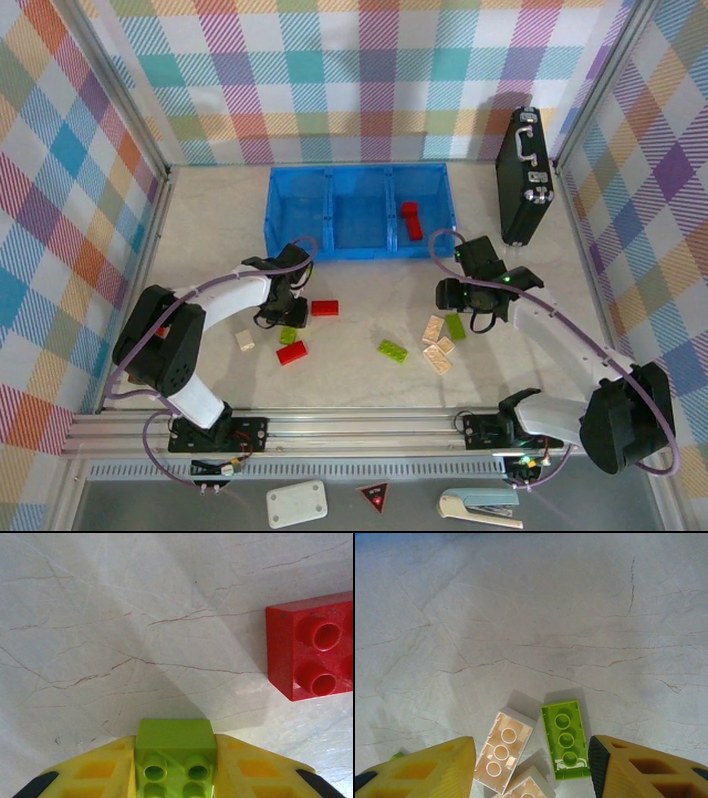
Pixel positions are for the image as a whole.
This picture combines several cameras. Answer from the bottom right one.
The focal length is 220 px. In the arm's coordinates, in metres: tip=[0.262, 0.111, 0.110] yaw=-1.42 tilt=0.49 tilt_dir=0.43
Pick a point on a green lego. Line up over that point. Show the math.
Green lego: pixel (566, 738)
Where the gripper would land: (546, 709)
Offset right in the image ≈ 0.015 m
Offset up in the image ≈ -0.025 m
Image right, in the arm's axes = (cos(yaw), sin(yaw)) = (cos(-1.42), sin(-1.42)) = (0.150, -0.989)
Image up, in the arm's axes = (-sin(yaw), cos(yaw)) = (0.989, 0.150)
Move = offset right × image right + offset up × image up = 0.015 × (0.150, -0.989) + (-0.025) × (0.989, 0.150) = (-0.022, -0.019) m
New position = tip + move = (0.262, 0.111) + (-0.022, -0.019) = (0.240, 0.092) m
Length of the move = √((-0.022)² + (-0.019)²) = 0.029 m
Lined up before the move (within 0.02 m)? 0.029 ≥ 0.02, so no
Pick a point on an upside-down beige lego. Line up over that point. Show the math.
Upside-down beige lego: pixel (503, 749)
Where the gripper would land: (546, 709)
Offset right in the image ≈ -0.036 m
Offset up in the image ≈ -0.033 m
Image right, in the arm's axes = (cos(yaw), sin(yaw)) = (cos(-1.42), sin(-1.42)) = (0.150, -0.989)
Image up, in the arm's axes = (-sin(yaw), cos(yaw)) = (0.989, 0.150)
Move = offset right × image right + offset up × image up = -0.036 × (0.150, -0.989) + (-0.033) × (0.989, 0.150) = (-0.038, 0.031) m
New position = tip + move = (0.262, 0.111) + (-0.038, 0.031) = (0.224, 0.142) m
Length of the move = √((-0.038)² + 0.031²) = 0.049 m
Lined up before the move (within 0.02 m)? 0.049 ≥ 0.02, so no
